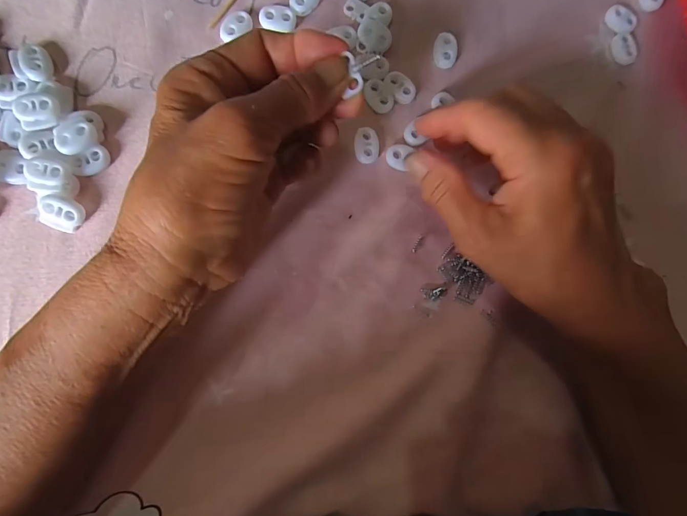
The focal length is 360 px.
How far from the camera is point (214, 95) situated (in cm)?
14.9

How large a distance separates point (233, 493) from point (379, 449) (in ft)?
0.281

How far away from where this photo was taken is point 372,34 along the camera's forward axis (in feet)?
0.741

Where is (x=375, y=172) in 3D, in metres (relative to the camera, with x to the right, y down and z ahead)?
(0.020, -0.055, 0.230)

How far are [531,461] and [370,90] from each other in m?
0.259

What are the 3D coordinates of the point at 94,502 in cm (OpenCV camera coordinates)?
(-13.6, 13.3, 19.1)

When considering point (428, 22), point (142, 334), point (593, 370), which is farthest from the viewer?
point (428, 22)

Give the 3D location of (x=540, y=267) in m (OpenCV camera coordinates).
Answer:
(0.095, 0.005, 0.178)

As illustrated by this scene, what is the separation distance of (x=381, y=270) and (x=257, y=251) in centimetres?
7.8

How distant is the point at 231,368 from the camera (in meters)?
0.209

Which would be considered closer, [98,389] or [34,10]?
[98,389]

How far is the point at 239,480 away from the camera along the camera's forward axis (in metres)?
0.199

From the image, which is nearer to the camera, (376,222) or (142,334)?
(142,334)

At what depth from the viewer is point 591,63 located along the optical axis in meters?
0.259

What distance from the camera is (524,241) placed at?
178mm

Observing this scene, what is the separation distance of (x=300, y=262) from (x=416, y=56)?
157 mm

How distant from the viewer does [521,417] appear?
0.238 meters

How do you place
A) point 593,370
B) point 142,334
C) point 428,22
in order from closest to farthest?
1. point 142,334
2. point 593,370
3. point 428,22

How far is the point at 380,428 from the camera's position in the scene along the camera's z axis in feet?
0.695

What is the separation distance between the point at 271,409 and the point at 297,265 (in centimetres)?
8.7

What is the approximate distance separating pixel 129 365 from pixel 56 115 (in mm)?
148

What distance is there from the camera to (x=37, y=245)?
7.73 inches

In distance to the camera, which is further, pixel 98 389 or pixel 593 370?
pixel 593 370
